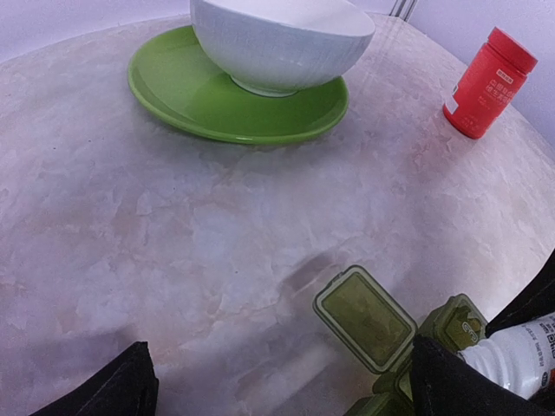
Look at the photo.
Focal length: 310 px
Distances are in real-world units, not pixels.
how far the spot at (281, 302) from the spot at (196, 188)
about 0.068 metres

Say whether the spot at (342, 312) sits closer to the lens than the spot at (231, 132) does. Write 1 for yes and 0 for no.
1

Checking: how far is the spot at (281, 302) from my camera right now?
about 0.125 metres

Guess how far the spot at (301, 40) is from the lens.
about 0.134 metres

